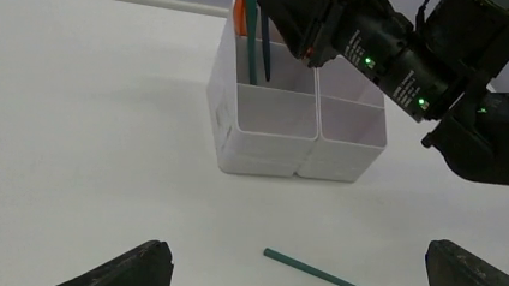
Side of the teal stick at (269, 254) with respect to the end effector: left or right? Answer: left
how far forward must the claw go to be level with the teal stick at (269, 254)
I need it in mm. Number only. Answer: 179
